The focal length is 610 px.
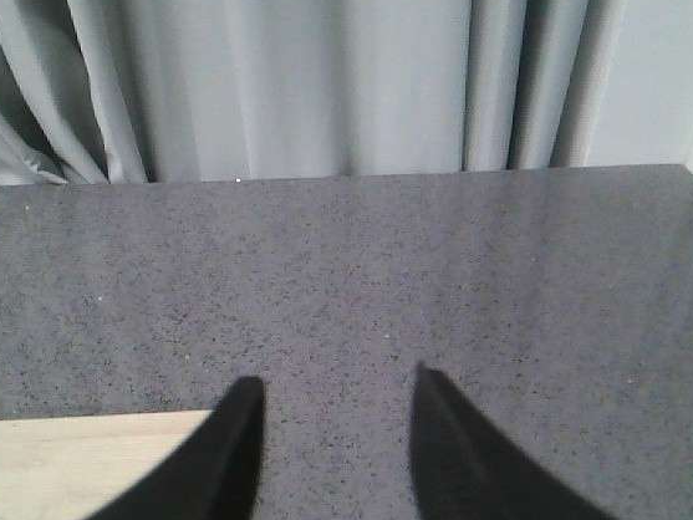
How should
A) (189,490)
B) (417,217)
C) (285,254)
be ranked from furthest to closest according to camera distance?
(417,217) > (285,254) > (189,490)

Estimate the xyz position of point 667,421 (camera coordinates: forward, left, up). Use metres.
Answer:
(0.409, -0.212, -0.107)

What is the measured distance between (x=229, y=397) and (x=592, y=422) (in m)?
0.37

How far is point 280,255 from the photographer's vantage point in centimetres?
56.0

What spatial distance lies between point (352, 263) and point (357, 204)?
0.316 feet

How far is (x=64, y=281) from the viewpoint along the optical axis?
1.764 feet

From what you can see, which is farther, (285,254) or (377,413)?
(285,254)

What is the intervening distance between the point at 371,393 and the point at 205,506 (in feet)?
1.19

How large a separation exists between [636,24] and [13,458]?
2.038 ft

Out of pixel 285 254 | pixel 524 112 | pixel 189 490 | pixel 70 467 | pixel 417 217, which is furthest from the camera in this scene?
pixel 524 112

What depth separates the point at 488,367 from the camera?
44.8 cm

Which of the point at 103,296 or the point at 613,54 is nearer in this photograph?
the point at 103,296

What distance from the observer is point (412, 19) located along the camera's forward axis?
57.5cm

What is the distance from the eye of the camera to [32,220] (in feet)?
2.01

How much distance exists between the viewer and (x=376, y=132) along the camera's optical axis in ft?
2.16

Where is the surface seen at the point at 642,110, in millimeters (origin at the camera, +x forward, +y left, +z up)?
(633, -306, 155)

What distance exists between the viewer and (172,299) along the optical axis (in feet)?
1.69

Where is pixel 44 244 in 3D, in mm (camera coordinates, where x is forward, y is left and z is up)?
(582, 287, 15)

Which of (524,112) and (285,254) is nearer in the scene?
(285,254)

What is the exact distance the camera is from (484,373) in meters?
0.44

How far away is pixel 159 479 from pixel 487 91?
593 mm

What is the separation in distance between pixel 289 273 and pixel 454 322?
0.15 meters

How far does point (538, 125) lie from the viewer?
64.7 cm
